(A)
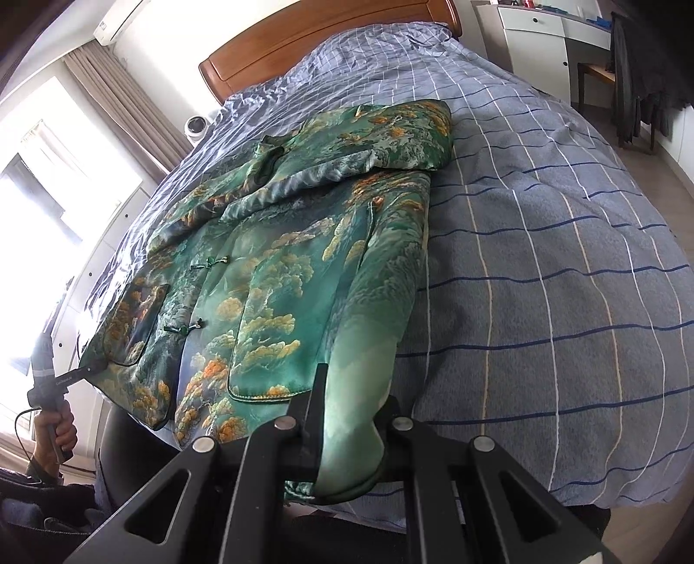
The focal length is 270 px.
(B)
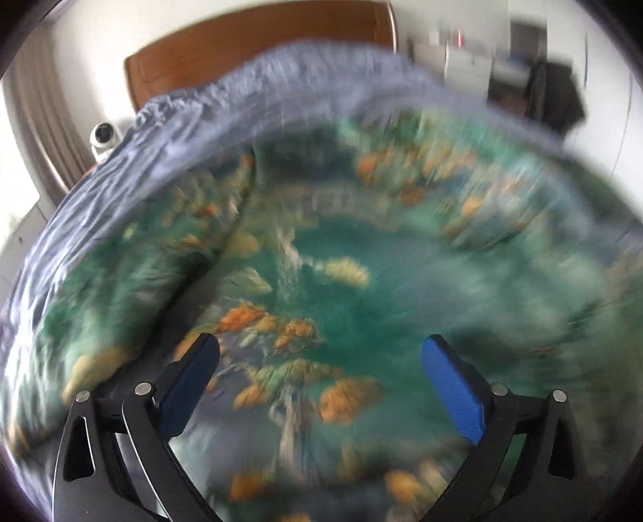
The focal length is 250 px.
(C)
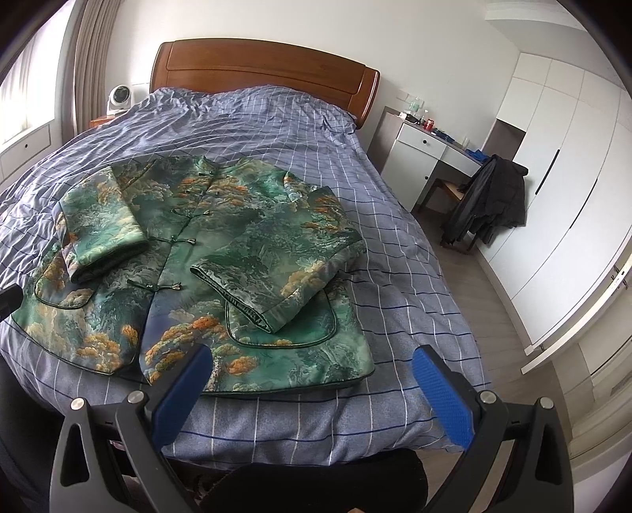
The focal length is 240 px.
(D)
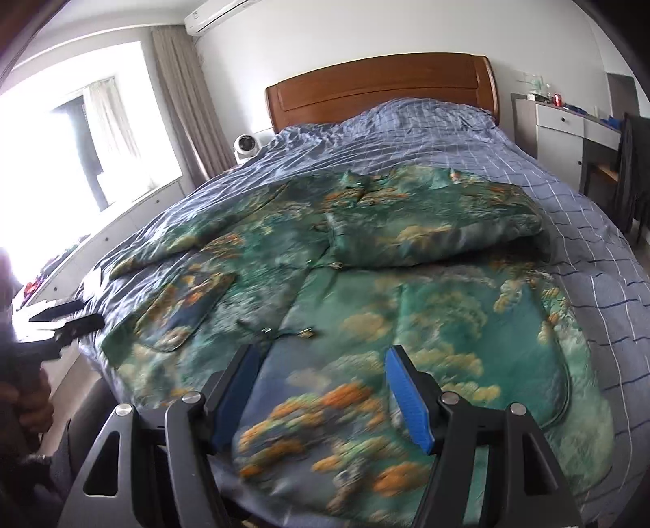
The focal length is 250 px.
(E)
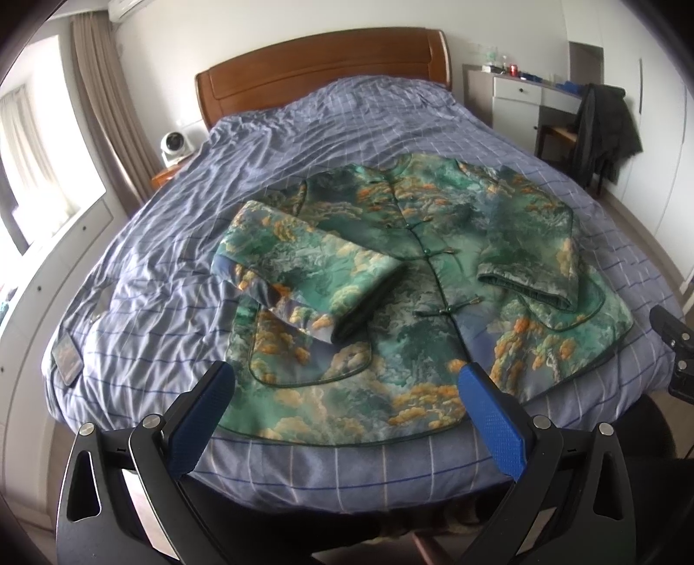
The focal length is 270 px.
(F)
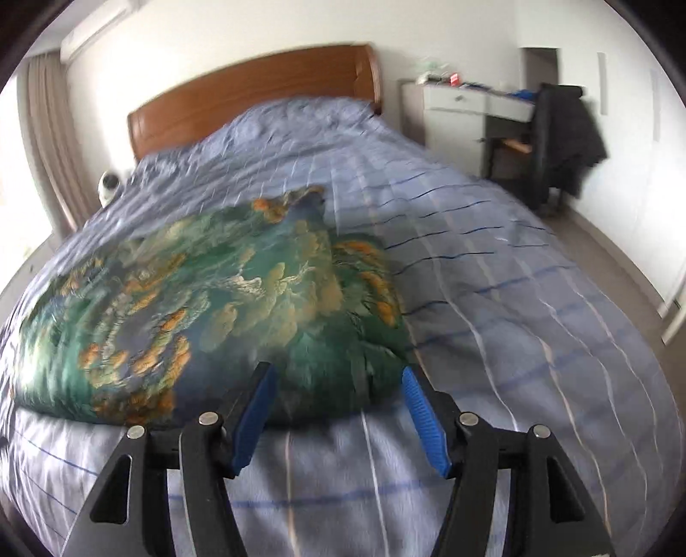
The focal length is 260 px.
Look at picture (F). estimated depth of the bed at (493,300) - 19 cm
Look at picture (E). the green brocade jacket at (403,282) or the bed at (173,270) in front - The green brocade jacket
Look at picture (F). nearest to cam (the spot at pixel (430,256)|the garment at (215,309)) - The garment at (215,309)
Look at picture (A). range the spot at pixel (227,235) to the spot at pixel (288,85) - 141 cm
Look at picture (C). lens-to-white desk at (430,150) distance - 152 cm
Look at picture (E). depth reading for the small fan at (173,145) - 163 cm
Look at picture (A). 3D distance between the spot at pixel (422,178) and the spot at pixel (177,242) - 43 cm
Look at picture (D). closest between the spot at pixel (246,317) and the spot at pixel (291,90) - The spot at pixel (246,317)
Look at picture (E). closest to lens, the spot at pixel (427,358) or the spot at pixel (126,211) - The spot at pixel (427,358)
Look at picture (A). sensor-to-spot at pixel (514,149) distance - 23 cm
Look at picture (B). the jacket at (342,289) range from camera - 14 cm
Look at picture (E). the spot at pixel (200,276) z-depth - 45 cm
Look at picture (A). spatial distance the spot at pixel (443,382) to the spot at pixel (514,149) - 28 cm
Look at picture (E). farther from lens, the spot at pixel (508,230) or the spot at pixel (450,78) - The spot at pixel (450,78)
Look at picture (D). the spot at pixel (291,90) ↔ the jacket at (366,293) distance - 213 cm
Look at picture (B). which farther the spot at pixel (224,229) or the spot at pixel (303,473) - The spot at pixel (224,229)
